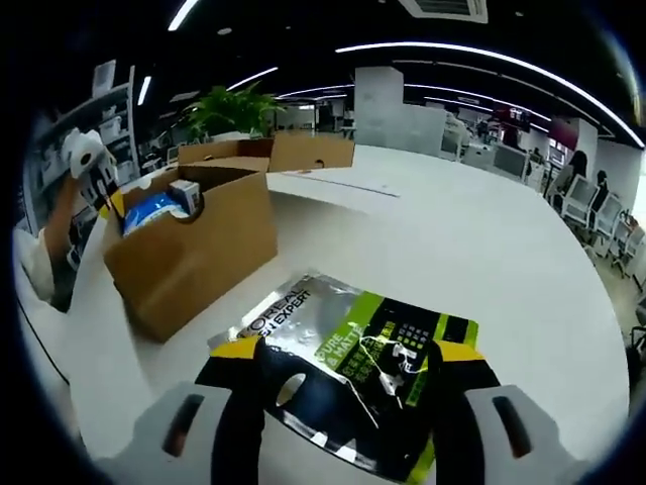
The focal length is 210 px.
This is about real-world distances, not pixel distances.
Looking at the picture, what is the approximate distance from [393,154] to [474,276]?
27.39 inches

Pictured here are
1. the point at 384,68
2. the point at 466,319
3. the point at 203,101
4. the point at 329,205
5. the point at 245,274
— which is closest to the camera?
the point at 466,319

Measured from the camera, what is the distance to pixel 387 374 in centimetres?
10.9

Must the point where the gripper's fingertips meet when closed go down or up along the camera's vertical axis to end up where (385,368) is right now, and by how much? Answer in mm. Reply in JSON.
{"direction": "down", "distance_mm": 19}

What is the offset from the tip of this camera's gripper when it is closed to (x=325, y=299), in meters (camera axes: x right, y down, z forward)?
(-0.022, -0.014, 0.035)

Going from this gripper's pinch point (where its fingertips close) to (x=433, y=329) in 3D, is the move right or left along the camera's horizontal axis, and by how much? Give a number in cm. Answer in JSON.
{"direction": "right", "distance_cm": 5.7}

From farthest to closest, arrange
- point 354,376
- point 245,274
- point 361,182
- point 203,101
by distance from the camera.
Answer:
point 203,101, point 361,182, point 245,274, point 354,376

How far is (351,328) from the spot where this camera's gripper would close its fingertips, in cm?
1.2

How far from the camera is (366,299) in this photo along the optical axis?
0.532 ft

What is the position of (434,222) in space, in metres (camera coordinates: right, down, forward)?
(0.137, -0.034, 0.285)

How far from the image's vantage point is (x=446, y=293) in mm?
173

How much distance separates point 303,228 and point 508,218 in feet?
1.24

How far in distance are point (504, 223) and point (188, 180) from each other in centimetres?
55.4

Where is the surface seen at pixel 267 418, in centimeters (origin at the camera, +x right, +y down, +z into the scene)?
(-4.2, 10.0, 8.8)

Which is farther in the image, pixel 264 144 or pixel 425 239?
pixel 264 144

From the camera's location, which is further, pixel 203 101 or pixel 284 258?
pixel 203 101

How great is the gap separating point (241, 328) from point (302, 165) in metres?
0.16

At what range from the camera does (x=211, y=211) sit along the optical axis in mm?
132

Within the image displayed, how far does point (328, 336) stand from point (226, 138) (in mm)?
828

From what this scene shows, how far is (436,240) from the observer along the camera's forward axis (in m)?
0.25

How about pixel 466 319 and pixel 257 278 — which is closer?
pixel 466 319

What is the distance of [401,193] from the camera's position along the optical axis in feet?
1.25

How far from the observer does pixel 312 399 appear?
0.10 metres

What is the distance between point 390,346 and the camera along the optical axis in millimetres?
126

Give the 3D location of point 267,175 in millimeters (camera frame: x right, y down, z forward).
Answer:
(-184, -182, 503)

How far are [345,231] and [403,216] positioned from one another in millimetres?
96

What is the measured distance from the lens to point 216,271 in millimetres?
151
